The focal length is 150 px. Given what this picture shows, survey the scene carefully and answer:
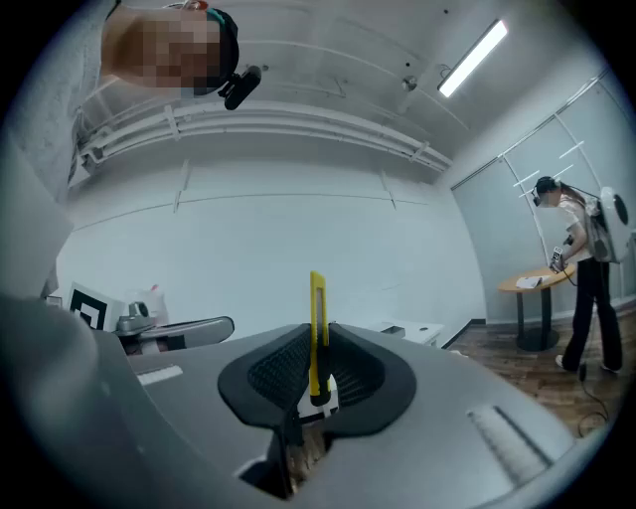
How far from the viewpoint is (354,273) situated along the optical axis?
139.2 centimetres

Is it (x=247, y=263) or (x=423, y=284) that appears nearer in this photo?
(x=247, y=263)

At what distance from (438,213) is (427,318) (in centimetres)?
182.7

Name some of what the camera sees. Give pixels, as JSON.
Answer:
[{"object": "slim yellow utility knife", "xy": [316, 328]}]

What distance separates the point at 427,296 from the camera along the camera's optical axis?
156.7 centimetres

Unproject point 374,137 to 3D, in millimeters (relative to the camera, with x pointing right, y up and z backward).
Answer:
(667, 1361, -1491)

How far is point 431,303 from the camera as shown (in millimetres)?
1556

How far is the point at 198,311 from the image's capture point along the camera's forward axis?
0.942 meters

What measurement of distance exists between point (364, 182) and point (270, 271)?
1.597 metres

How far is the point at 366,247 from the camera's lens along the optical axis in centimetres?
152.0

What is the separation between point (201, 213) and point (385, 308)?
1.991 m

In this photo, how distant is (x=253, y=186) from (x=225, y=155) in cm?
64.1

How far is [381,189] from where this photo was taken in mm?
1887

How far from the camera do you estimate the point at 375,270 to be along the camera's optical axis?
1.463 metres

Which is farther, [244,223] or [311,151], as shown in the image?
[311,151]

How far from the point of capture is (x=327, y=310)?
1.221 meters

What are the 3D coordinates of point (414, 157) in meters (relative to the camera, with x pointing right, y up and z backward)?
(1.434, 1.392, -1.797)

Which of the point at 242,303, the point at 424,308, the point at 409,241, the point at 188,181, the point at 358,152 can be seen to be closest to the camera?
the point at 242,303
